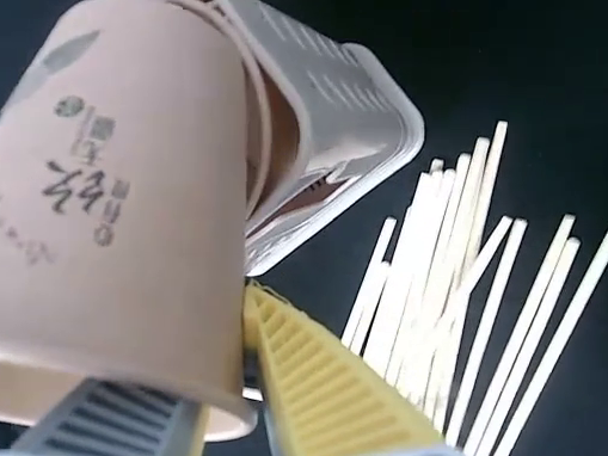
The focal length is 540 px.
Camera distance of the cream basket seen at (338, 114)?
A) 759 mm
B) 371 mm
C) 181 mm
C
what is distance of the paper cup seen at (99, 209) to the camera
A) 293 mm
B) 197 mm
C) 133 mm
C
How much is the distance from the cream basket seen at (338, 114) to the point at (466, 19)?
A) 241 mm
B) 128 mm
B
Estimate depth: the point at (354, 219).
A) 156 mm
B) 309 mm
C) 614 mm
B
